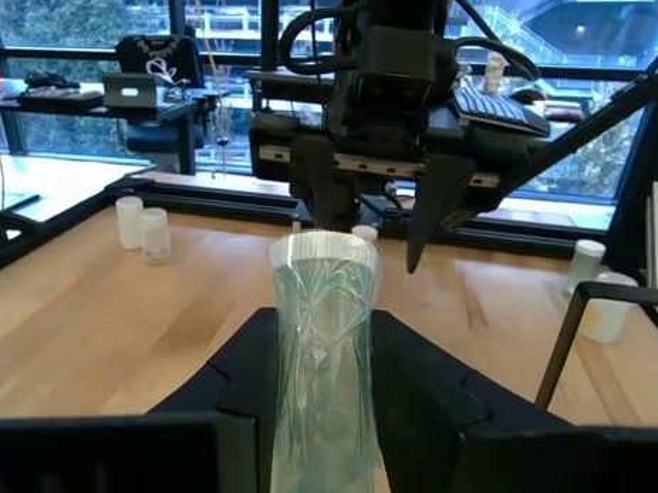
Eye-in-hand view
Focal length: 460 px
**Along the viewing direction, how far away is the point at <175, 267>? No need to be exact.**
Approximately 22 in

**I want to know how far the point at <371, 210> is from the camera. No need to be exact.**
Approximately 26 in

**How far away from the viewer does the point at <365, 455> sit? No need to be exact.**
Approximately 4 in

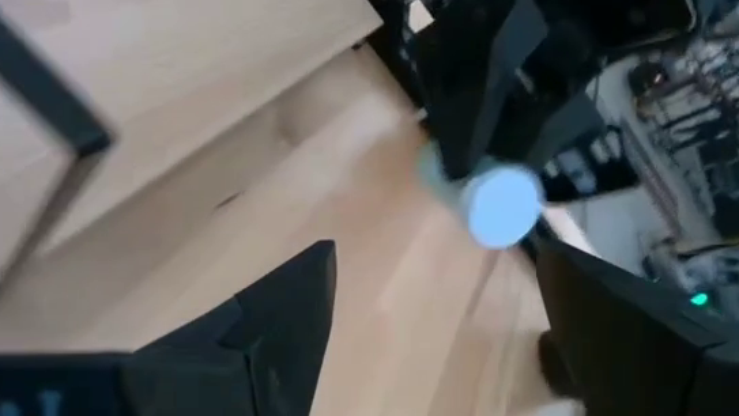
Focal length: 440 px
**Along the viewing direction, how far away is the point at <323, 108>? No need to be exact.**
Approximately 17 in

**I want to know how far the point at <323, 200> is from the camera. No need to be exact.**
Approximately 15 in

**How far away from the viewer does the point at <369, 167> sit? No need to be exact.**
Approximately 17 in

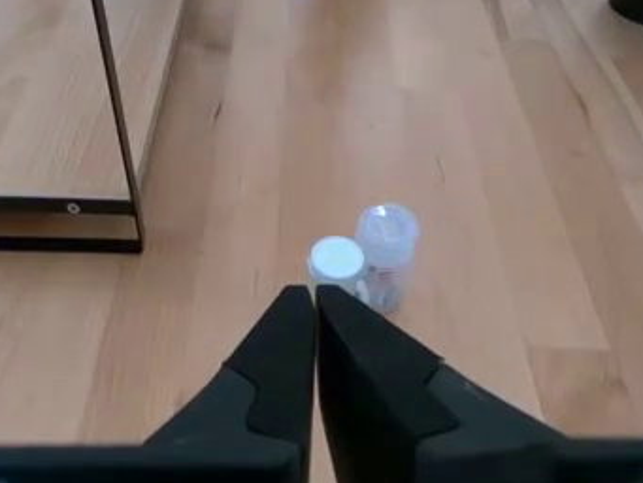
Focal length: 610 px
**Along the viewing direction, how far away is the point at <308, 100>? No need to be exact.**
Approximately 19 in

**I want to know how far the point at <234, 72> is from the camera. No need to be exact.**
Approximately 20 in

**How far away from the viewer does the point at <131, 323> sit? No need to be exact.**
Approximately 13 in

